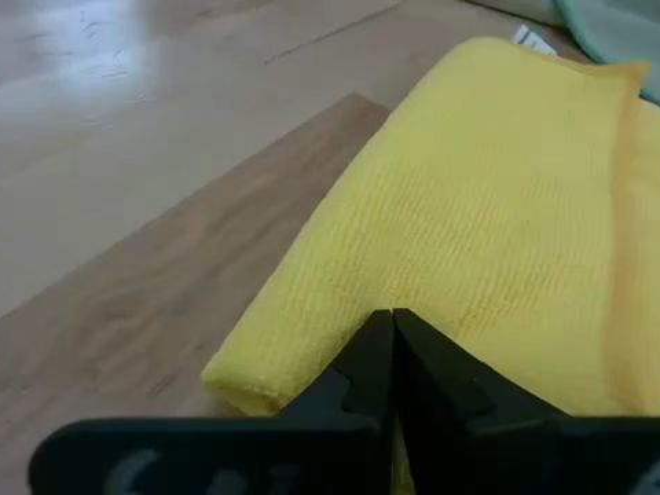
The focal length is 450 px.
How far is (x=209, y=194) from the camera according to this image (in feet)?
0.47

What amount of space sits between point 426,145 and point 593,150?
0.225ft

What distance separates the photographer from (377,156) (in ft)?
0.46

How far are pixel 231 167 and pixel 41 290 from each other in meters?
0.07

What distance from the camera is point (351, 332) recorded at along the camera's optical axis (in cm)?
10.7

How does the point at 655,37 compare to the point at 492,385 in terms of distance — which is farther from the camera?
the point at 655,37

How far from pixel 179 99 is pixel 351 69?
0.289 feet

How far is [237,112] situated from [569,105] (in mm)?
135

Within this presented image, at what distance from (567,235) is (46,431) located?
0.473 feet

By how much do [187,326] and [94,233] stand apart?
40 millimetres

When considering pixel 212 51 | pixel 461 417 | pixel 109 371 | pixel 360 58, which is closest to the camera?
pixel 461 417

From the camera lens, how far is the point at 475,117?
164mm

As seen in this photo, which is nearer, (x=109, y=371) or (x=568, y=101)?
(x=109, y=371)

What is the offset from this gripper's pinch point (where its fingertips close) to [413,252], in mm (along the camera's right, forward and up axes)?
(9, 14, 19)

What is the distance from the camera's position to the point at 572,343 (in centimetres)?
11.4

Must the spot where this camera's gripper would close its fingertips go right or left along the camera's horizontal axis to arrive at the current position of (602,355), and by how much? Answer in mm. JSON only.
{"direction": "right", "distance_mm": 57}

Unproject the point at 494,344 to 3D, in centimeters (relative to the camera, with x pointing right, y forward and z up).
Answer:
(4.2, 11.1, -2.5)

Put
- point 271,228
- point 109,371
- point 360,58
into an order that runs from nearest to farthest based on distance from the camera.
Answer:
point 109,371
point 271,228
point 360,58

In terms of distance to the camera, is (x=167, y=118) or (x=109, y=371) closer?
(x=109, y=371)

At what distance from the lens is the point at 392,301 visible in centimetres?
11.4

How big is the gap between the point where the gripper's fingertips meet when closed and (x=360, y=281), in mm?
14

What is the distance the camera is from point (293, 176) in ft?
0.51

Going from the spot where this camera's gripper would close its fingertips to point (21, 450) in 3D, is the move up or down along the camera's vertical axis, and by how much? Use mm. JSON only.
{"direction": "down", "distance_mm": 18}

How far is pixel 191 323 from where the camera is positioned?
4.32 inches

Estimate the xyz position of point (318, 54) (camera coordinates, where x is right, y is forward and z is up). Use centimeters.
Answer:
(-0.6, 22.6, 9.8)

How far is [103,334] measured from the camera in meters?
0.10

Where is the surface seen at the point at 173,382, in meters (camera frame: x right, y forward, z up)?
(-0.034, 0.099, -0.030)
